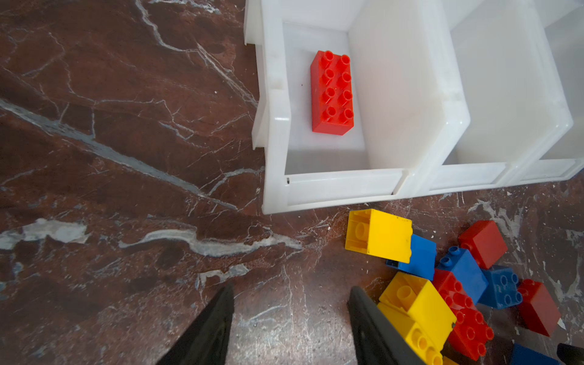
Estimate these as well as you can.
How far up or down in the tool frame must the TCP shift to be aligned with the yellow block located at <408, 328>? Down 64 millimetres
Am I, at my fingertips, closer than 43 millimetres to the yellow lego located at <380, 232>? No
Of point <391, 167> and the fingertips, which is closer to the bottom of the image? The fingertips
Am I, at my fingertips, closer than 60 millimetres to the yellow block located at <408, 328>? No
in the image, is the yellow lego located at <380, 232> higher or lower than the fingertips Higher
